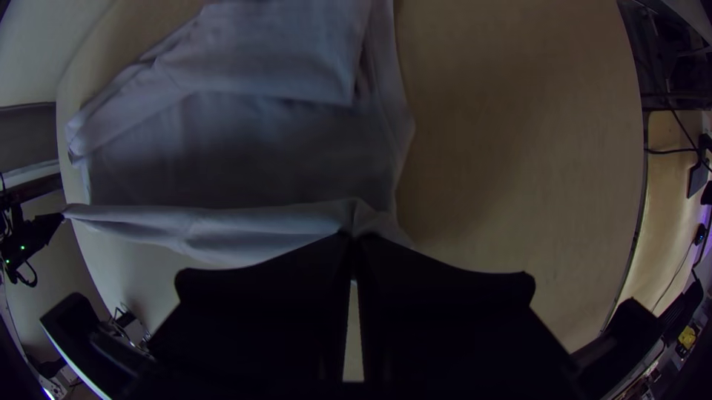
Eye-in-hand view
The depth at the t-shirt seen at [259, 51] is 16.7 centimetres.
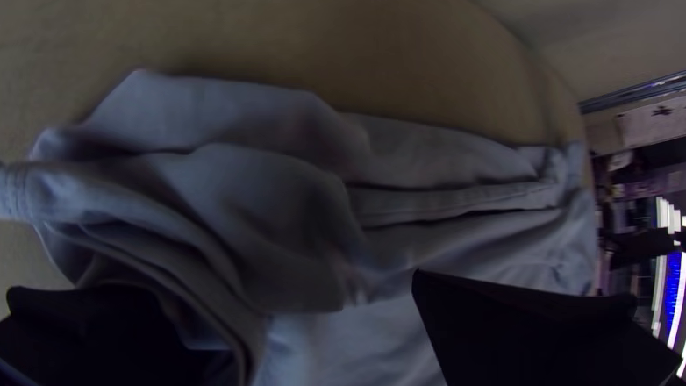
The depth at pixel [479, 368] is 6.3 centimetres.
